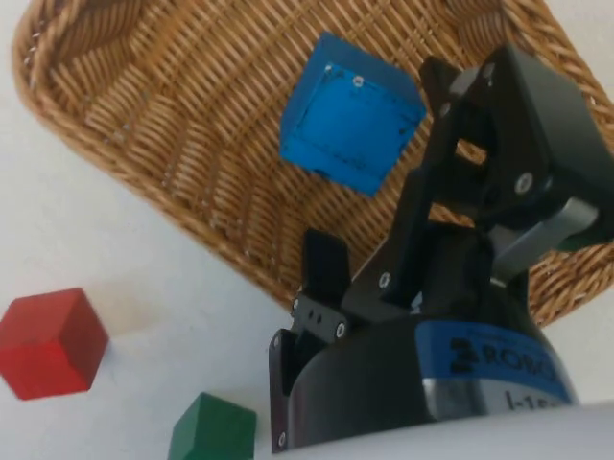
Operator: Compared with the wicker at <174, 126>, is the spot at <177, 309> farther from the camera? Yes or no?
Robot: yes
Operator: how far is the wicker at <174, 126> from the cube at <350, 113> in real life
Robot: 98 mm
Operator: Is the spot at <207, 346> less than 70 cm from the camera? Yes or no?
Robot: yes
